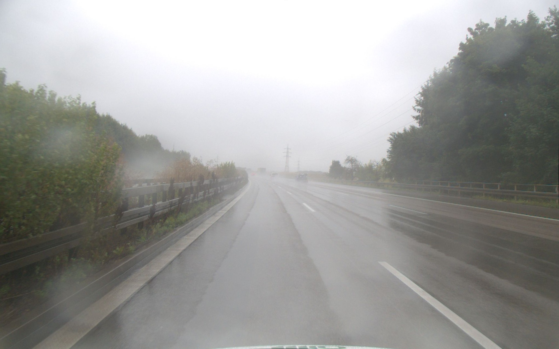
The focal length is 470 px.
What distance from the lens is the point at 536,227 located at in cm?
1418

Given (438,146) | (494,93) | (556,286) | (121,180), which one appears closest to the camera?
(556,286)

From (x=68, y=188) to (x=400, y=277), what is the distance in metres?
4.83

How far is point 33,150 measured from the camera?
4.25m

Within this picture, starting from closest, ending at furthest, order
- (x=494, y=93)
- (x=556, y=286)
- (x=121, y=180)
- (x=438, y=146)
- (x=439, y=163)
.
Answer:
(x=556, y=286)
(x=121, y=180)
(x=494, y=93)
(x=439, y=163)
(x=438, y=146)

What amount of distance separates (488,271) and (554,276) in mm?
931

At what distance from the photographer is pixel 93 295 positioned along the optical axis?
18.8ft

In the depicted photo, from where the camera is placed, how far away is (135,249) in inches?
319

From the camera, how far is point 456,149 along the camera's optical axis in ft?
157

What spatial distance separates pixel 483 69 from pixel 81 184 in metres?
40.0

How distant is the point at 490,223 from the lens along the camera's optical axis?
1553 centimetres

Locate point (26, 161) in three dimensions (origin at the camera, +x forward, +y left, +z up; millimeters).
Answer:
(4199, 2296, 90)

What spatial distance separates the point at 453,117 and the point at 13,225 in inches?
1823

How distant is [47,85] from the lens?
555 centimetres

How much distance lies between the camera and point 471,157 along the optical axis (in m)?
44.7

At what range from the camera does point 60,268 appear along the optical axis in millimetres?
6142

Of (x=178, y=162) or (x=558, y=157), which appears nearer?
(x=178, y=162)

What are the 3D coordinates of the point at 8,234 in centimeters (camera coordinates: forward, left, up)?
(494, 289, -63)

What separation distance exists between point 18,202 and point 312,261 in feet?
16.3

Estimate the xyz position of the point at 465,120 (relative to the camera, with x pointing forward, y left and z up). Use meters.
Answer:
(41.34, -15.96, 4.30)

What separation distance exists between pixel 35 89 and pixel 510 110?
142 feet

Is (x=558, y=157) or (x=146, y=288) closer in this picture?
(x=146, y=288)

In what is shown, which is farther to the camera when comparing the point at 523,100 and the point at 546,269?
the point at 523,100
